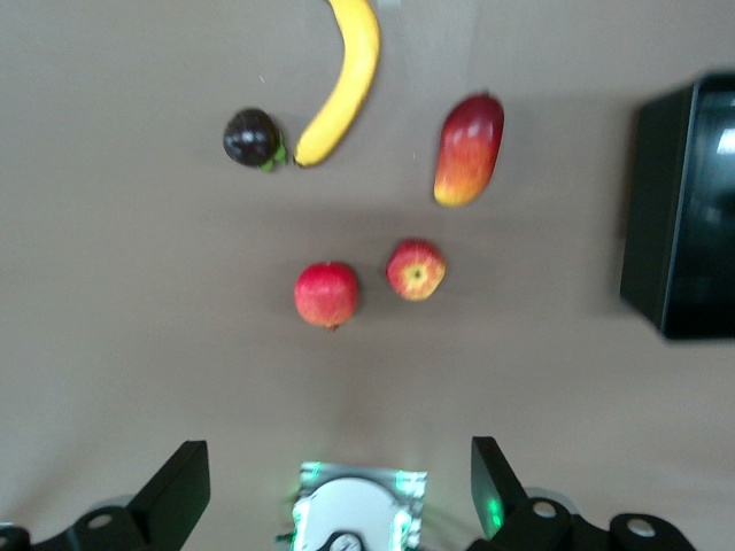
In the plane perpendicular to the gripper's axis, the tool must move to align with the box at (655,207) by 293 millimetres to the right and 111 millimetres up.
Along the tool axis, the banana sits beyond the tool tip by 320 millimetres.
The gap from the gripper tips to the apple is around 355 millimetres.
Counting only the direction the gripper points, the box is ahead of the jaw tips by 287 millimetres.
